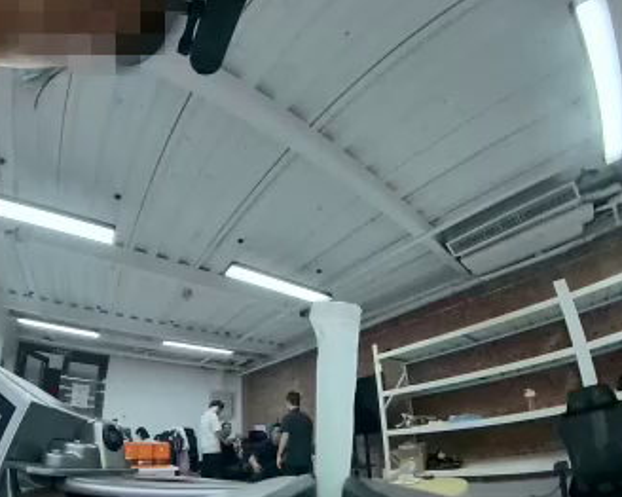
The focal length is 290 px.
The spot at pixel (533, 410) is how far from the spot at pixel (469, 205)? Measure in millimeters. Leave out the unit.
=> 1699
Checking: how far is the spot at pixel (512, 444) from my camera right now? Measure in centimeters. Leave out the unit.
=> 168.8
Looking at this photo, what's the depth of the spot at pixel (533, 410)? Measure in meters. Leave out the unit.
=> 1.445
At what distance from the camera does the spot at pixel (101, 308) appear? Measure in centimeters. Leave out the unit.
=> 335.0
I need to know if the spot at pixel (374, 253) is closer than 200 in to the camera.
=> Yes.
